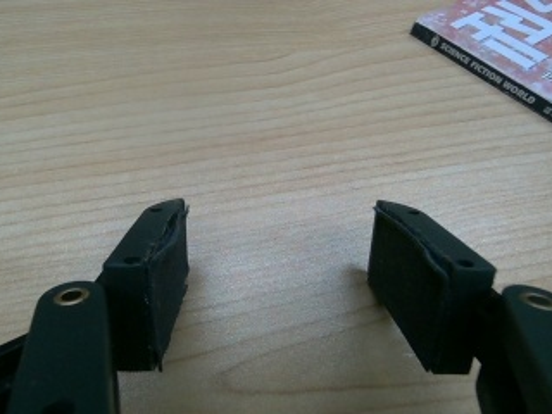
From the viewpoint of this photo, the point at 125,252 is 6.8 cm away.
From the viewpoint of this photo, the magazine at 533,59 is 16.7 cm away.
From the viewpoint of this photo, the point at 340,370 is 9.6 cm away.
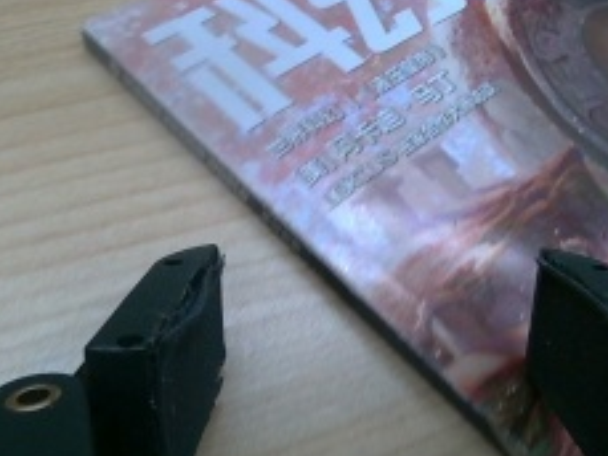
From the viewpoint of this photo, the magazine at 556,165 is 13.7 cm away.
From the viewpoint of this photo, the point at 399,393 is 10.7 cm away.
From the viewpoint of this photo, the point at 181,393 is 7.3 cm away.
